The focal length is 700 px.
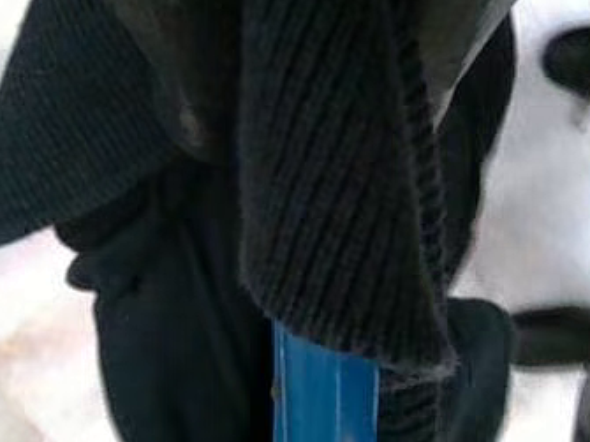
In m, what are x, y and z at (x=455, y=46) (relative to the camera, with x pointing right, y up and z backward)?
(0.016, 0.018, -0.071)

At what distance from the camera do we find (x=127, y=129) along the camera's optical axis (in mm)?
98

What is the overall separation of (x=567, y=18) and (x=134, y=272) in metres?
0.675

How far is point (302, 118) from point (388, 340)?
0.020 metres

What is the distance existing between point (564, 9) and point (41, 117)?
2.289ft

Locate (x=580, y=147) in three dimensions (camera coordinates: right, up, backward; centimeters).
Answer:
(28.4, 7.4, -71.2)

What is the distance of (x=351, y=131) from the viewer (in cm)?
5.6

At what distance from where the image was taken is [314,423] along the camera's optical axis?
0.271ft

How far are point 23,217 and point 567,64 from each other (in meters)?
0.673

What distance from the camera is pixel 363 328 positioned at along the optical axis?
0.193 ft

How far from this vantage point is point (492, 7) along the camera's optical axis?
6.9 cm

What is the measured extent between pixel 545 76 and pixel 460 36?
2.268 ft

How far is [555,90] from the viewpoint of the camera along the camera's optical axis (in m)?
0.709

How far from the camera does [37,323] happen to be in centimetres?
85.3

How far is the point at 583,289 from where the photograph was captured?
2.397 feet

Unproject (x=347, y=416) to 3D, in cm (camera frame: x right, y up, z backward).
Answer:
(0.6, -2.3, -8.2)

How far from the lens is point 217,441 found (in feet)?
0.440

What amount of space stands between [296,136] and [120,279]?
8.6cm
